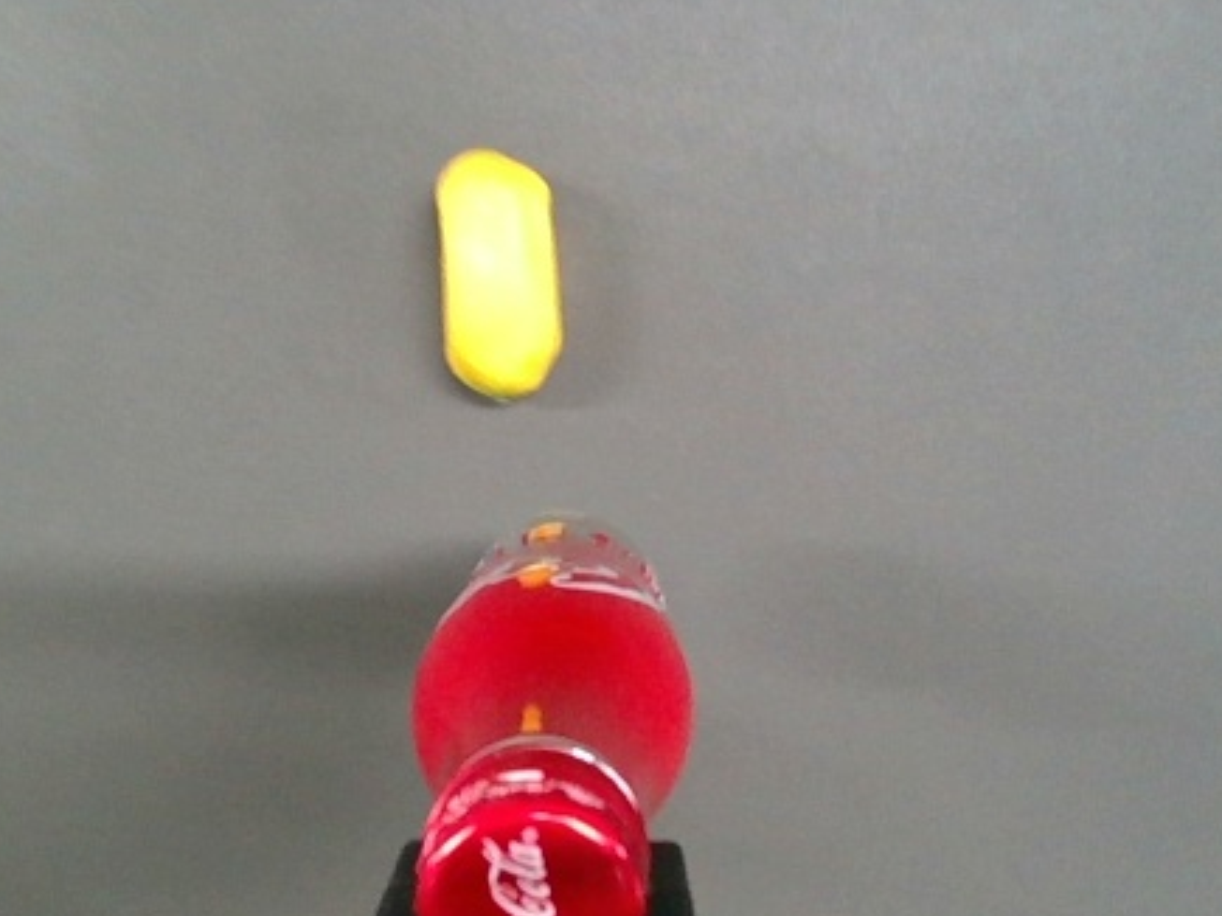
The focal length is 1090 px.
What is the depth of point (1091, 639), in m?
0.435
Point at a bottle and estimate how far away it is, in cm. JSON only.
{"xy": [549, 712], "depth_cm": 16.4}
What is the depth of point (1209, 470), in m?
0.421
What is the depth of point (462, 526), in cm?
41.9
